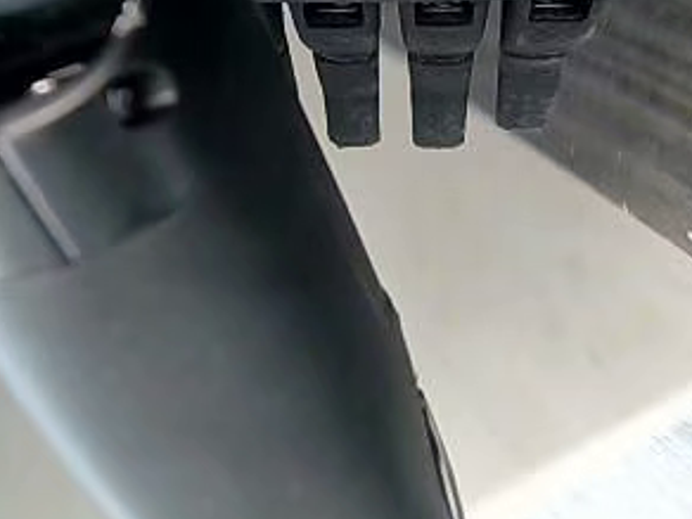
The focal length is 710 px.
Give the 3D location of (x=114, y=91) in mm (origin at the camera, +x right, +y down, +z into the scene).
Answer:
(-15, -11, 49)

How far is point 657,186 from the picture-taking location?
687 millimetres

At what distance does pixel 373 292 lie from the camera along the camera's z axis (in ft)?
0.235

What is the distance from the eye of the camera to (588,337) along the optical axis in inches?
16.50

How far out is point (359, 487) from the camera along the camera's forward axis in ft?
0.231

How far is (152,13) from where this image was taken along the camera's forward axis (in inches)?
1.96

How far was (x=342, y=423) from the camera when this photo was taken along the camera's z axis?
0.067m

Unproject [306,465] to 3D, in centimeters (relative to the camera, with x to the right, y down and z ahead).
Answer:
(-0.3, 1.9, 6.7)

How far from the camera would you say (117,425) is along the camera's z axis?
0.198 ft

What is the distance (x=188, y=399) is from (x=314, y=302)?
1.3 centimetres

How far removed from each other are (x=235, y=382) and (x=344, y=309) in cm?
1.2

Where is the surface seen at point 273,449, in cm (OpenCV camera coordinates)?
(-0.6, 1.7, 6.5)

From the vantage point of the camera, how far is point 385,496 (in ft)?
0.240

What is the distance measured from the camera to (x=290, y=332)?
6.1 centimetres
